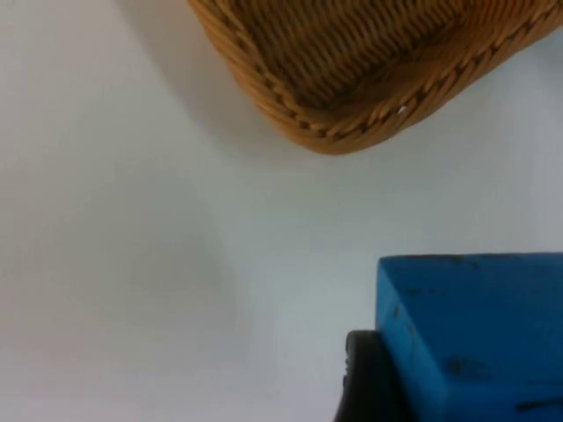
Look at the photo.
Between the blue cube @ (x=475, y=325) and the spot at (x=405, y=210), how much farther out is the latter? In this image, the spot at (x=405, y=210) is behind the blue cube @ (x=475, y=325) by roughly 21.8 centimetres.
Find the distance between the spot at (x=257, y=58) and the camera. The depth of the spot at (x=257, y=58) is 22.5 centimetres.
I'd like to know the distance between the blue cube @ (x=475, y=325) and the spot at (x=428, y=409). The distance separating the blue cube @ (x=475, y=325) and the spot at (x=428, y=409) is roughly 1.5 centimetres.
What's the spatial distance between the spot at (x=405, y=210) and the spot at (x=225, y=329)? The 3D distance between the spot at (x=405, y=210) and the spot at (x=225, y=329) comes to 11.9 centimetres.
